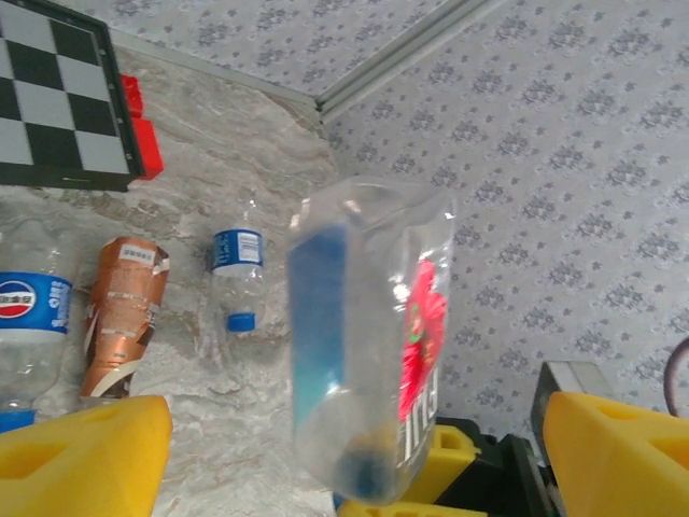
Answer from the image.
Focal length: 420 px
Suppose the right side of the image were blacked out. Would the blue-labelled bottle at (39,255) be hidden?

no

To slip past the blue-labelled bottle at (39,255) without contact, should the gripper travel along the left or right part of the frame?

right

